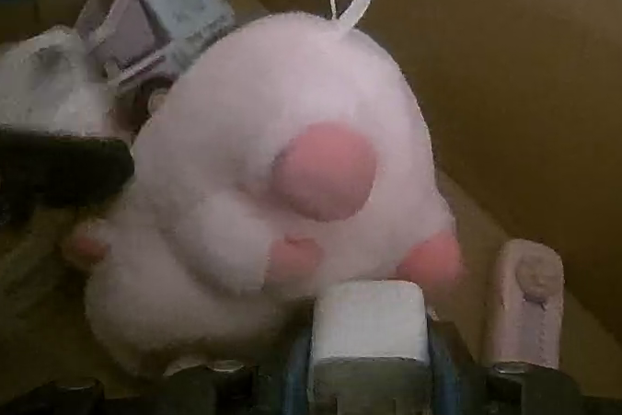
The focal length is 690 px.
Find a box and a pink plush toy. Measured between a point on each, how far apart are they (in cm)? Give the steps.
Box: at (583, 129), depth ≈ 19.9 cm
Pink plush toy: at (282, 178), depth ≈ 13.9 cm
Offset across the image ≈ 8.4 cm
Depth offset = 19.9 - 13.9 = 6.0 cm
Distance = √(offset across the image² + depth offset²) = √(8.4² + 6.0²) = 10.3 cm
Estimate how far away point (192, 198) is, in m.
0.15
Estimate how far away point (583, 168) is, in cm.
20.7
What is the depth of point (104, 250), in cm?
16.8
